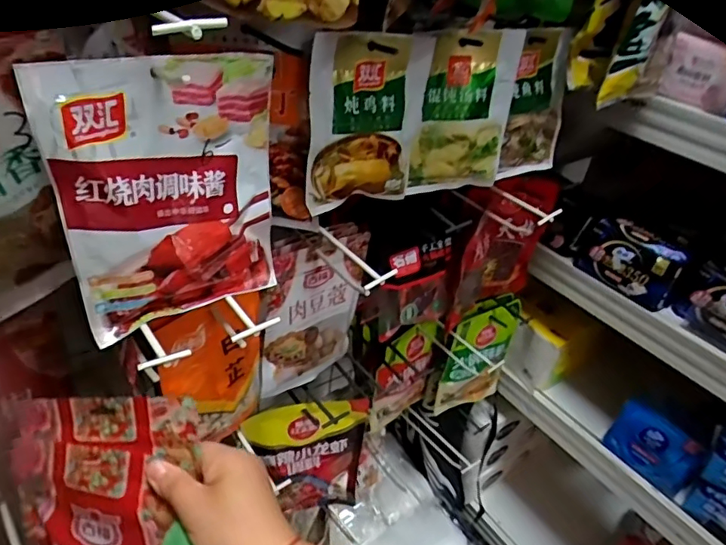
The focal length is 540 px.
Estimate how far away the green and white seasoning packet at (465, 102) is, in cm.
58.8
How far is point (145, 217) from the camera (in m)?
0.38
